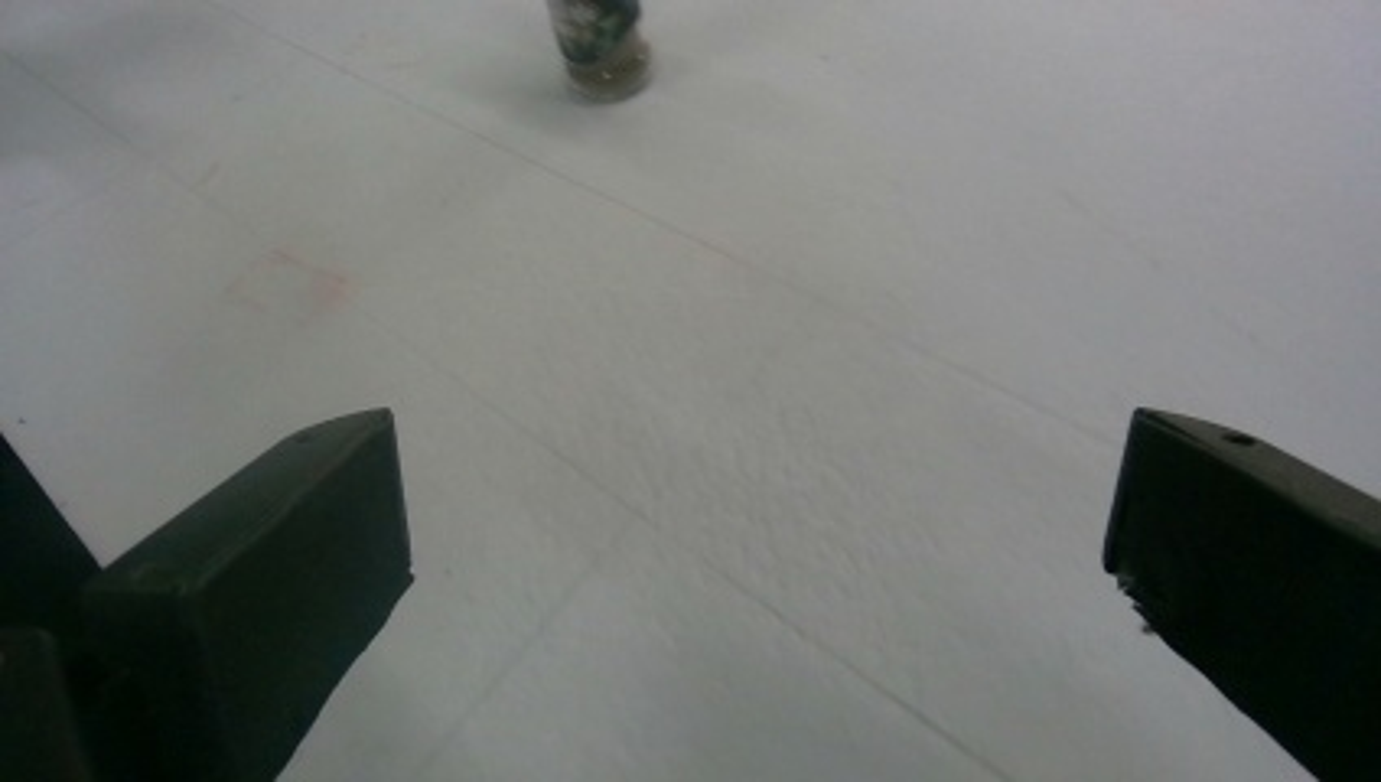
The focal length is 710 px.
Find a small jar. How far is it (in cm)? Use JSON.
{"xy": [607, 53], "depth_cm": 28.8}
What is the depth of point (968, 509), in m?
0.188
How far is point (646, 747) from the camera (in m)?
0.166
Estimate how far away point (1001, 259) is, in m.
0.233
